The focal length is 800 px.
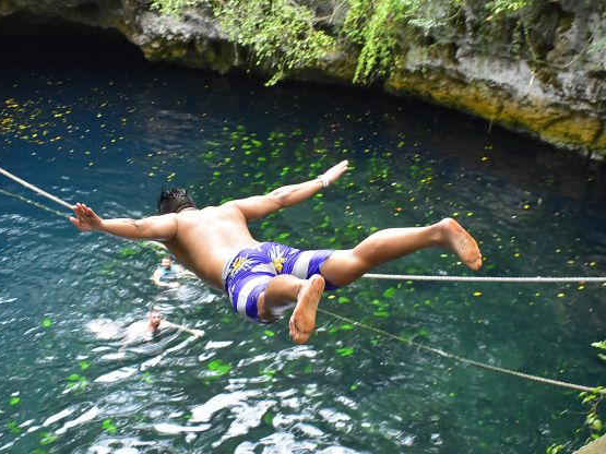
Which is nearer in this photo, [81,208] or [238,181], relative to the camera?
[81,208]

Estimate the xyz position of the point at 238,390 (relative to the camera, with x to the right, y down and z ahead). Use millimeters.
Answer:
(-530, 1340, 6478)

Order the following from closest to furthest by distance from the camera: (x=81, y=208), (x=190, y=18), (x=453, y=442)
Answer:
(x=81, y=208), (x=453, y=442), (x=190, y=18)

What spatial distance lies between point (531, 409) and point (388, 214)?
13.3 ft

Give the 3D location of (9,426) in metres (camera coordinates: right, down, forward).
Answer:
(-2.27, 1.54, 5.98)

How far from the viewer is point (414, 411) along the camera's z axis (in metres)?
6.20

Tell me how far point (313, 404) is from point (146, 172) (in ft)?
20.0

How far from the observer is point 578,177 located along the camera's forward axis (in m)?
11.3

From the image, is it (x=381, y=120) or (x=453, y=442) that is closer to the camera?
(x=453, y=442)

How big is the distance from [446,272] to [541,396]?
2234 millimetres

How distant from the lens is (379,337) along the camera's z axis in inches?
285

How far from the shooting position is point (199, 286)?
26.6ft

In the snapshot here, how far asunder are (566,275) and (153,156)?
6.40 meters

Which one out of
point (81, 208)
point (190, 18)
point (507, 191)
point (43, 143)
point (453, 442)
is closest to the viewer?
point (81, 208)

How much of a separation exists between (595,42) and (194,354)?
6412 millimetres

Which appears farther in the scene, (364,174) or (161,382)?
(364,174)

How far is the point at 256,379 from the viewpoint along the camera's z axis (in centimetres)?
663

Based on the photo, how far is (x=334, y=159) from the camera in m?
11.9

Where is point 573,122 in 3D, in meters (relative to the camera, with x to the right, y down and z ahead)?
(3.93, -1.51, 11.93)

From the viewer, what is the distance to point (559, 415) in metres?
6.20

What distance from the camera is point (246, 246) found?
214 inches

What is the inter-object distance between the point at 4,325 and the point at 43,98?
851 centimetres

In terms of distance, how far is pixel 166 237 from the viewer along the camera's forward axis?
18.1ft
